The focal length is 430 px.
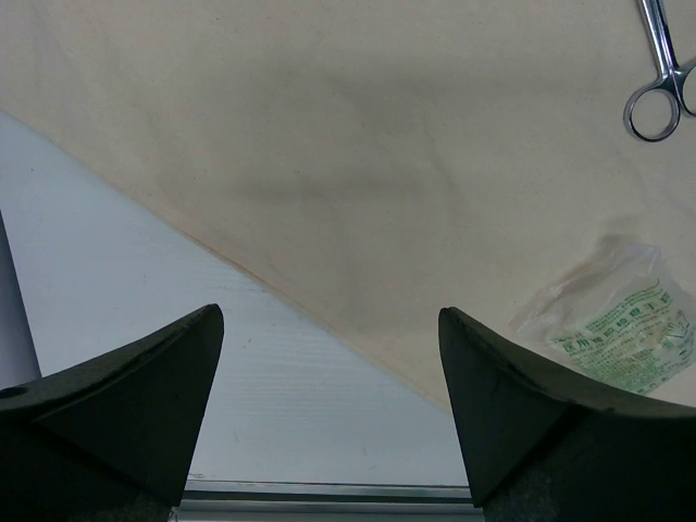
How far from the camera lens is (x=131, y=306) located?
0.883 ft

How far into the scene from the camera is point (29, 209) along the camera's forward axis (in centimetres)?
24.4

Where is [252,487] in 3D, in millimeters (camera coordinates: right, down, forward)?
(-72, 173, 330)

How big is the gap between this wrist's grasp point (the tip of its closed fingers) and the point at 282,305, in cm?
12.6

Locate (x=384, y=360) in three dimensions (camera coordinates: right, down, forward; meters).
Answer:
(0.026, 0.063, 0.286)

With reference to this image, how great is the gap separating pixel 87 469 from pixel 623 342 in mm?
280

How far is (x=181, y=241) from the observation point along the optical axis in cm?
25.3

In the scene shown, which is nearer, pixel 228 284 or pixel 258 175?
pixel 258 175

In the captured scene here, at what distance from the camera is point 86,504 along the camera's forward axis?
2.92 inches

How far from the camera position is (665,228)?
25.4 cm

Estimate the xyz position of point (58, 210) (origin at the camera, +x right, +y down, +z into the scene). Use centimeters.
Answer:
(-16.6, -3.2, 24.4)

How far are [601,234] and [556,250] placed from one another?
0.092ft

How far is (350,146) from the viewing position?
23.2cm

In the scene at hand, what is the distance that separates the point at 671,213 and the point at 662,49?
9.2cm

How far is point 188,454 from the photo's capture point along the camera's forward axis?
0.388ft

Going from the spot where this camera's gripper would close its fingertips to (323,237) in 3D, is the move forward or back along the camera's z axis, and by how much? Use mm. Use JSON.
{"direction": "forward", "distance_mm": 102}

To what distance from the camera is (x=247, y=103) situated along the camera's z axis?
0.728ft

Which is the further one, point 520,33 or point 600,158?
point 600,158

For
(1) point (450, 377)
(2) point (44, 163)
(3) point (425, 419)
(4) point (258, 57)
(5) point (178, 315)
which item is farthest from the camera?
(3) point (425, 419)

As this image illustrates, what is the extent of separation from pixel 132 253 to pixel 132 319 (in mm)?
45

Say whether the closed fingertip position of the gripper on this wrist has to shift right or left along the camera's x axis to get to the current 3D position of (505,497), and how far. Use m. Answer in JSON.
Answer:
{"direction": "right", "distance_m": 0.038}

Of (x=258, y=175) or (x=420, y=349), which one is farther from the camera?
(x=420, y=349)

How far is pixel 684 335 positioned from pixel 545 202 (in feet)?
0.378

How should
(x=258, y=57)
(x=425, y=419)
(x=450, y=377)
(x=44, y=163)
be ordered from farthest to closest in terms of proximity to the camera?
(x=425, y=419) > (x=44, y=163) > (x=258, y=57) > (x=450, y=377)

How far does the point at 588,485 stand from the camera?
0.060 m

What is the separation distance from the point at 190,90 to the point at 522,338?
0.246 meters

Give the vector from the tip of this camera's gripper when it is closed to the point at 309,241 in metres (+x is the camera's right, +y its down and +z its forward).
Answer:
(-0.016, -0.031, 0.103)
